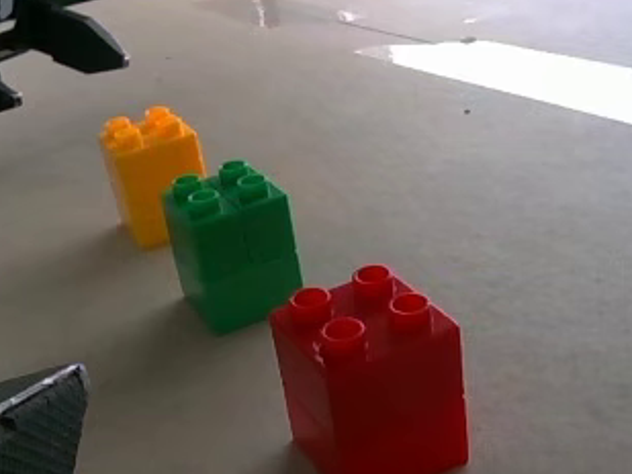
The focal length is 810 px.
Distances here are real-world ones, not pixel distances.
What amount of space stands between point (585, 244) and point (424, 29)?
0.294 meters

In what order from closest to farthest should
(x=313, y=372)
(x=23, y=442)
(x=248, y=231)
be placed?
(x=23, y=442), (x=313, y=372), (x=248, y=231)

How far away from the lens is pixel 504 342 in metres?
0.223

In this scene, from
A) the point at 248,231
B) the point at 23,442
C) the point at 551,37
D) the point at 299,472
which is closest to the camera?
the point at 23,442

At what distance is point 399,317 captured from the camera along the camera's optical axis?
0.166 meters

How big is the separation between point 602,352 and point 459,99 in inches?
8.32

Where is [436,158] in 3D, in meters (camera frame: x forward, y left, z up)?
(0.342, -0.049, 0.032)

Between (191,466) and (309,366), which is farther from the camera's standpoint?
(191,466)

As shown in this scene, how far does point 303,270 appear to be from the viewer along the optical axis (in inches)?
10.85

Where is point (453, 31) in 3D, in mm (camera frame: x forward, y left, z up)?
(510, -83, 125)

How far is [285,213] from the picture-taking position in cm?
24.0

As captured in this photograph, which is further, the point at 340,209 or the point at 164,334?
the point at 340,209

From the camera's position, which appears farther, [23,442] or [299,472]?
[299,472]

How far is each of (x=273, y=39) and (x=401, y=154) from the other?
0.236 metres

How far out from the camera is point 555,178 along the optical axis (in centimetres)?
30.9

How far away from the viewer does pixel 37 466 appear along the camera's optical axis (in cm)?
8.1

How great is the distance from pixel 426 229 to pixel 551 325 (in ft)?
0.237

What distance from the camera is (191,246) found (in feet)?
0.774

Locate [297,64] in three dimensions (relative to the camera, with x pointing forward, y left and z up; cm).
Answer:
(49.7, 1.1, 10.2)

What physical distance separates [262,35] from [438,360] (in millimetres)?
435

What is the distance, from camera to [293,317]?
0.174 metres

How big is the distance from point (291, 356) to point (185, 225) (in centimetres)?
7.6

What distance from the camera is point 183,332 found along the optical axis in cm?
25.2
